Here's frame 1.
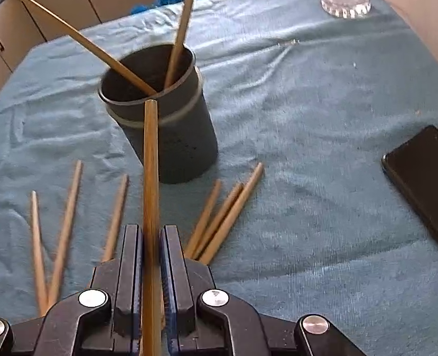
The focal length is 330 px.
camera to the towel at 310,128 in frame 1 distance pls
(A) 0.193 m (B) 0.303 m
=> B
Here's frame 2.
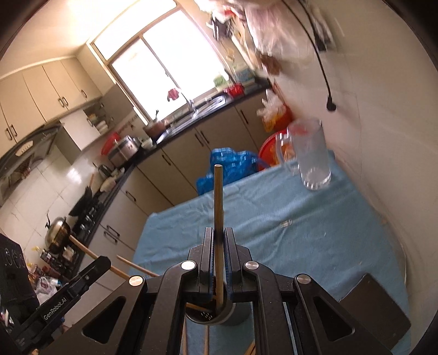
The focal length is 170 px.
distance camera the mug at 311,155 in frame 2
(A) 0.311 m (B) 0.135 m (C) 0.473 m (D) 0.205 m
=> A
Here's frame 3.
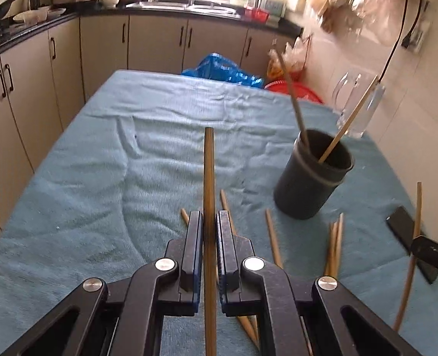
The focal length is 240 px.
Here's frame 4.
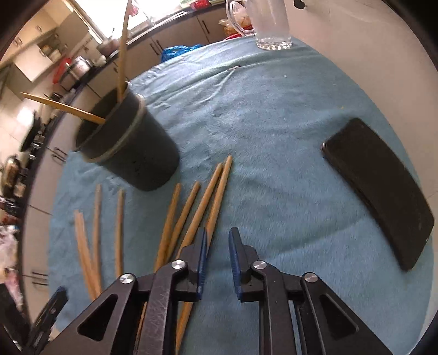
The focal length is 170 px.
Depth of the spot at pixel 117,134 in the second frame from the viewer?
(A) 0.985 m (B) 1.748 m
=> B
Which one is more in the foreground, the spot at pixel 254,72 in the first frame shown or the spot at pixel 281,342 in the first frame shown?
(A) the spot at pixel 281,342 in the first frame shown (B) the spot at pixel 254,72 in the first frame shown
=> A
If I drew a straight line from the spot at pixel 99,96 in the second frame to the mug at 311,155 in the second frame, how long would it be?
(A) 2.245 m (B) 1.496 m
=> A
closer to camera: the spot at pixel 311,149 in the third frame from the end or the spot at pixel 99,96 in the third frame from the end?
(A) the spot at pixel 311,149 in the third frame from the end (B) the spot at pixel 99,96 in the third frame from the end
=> A
